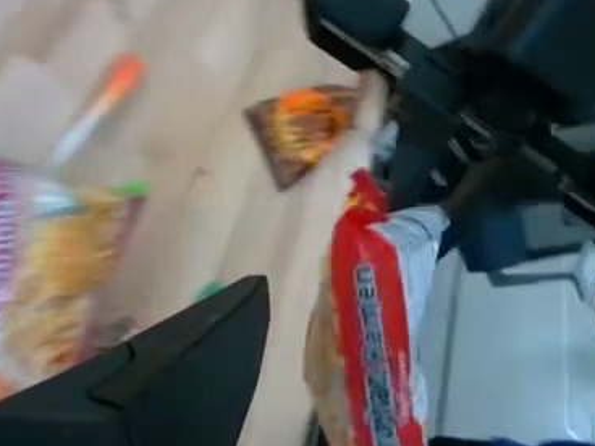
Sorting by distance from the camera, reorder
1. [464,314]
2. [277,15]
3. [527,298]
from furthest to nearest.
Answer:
[527,298] → [464,314] → [277,15]

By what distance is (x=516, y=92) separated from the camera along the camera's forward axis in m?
0.200

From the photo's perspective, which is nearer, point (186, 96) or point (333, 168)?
point (186, 96)

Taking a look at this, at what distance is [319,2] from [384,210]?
0.089 meters

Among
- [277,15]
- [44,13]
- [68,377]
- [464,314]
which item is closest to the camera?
[68,377]

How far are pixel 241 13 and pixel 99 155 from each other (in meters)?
0.199

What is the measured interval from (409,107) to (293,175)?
27.2cm

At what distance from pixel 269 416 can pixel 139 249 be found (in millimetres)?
164

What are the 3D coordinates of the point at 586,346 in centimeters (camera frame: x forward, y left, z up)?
(387.2, -228.6, -99.3)

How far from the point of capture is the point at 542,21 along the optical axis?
0.166m

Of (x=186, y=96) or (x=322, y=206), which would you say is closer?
(x=186, y=96)

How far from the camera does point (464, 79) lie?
0.210 metres

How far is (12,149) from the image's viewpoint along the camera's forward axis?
12.51 inches

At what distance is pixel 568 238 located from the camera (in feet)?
5.569

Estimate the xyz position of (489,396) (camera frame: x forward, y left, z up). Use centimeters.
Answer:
(252.2, -95.5, -87.1)

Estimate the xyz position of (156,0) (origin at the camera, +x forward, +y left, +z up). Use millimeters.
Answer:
(403, 103, 165)

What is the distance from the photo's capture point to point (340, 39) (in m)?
0.245

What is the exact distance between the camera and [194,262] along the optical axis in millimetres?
393

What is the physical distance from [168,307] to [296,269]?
129mm

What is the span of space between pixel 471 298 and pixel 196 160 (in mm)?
2375

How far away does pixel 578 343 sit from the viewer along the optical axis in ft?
12.286

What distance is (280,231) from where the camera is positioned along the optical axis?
462mm

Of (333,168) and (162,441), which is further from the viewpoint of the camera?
(333,168)
